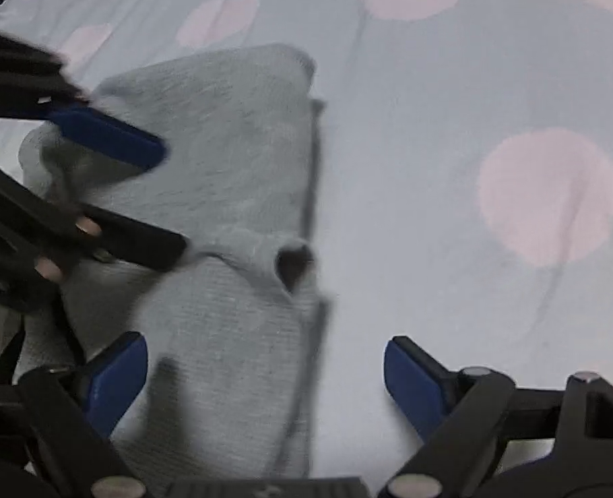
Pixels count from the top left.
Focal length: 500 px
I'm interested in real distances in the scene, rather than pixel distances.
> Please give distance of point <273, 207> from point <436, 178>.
distance from point <273, 207> to point <436, 178> is roughly 7.7 centimeters
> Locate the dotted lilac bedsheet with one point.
<478, 39>
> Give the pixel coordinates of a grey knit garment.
<223, 174>
